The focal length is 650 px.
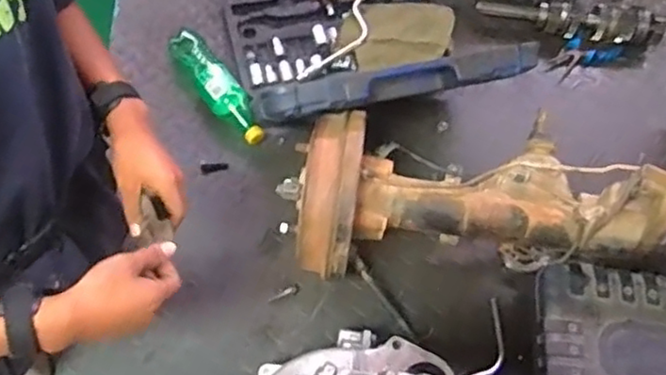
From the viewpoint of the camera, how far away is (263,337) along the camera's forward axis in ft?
3.06

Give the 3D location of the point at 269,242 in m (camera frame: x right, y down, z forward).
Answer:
(-0.096, 0.083, 0.987)

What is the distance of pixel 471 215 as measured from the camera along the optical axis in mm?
879

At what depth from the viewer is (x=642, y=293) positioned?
0.93 m

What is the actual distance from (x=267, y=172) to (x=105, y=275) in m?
0.45

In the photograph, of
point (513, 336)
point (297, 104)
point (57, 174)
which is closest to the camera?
point (57, 174)

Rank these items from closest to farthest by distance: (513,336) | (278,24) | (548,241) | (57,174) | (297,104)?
1. (57,174)
2. (297,104)
3. (548,241)
4. (513,336)
5. (278,24)

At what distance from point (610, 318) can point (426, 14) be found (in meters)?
0.58

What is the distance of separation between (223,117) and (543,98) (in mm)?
570

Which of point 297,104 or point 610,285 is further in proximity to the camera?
point 610,285

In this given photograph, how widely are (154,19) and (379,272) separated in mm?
617

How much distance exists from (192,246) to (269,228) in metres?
0.12

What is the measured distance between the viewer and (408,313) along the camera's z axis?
0.97 meters

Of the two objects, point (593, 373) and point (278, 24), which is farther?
point (278, 24)

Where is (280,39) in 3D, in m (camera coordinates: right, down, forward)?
(-0.093, -0.261, 1.127)

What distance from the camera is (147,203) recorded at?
754mm

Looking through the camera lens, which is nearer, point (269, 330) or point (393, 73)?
point (393, 73)

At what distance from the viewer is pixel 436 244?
1039 millimetres

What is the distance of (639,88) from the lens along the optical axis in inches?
45.14

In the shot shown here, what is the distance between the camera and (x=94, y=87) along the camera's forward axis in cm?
73.6

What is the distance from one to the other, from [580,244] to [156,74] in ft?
2.44

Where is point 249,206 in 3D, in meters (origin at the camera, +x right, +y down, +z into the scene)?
(-0.133, 0.030, 1.024)

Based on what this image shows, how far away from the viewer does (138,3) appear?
46.60 inches
